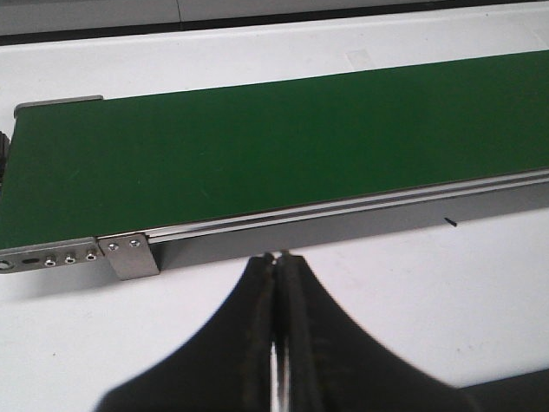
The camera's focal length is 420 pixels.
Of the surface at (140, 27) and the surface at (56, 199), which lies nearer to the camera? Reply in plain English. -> The surface at (56, 199) sits closer.
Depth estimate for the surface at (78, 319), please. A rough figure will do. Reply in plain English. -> The surface at (78, 319) sits about 14 inches away.
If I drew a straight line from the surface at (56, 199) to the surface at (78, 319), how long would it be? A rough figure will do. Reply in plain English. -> About 4 inches apart.
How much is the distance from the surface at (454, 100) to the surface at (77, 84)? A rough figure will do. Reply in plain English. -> About 17 inches apart.
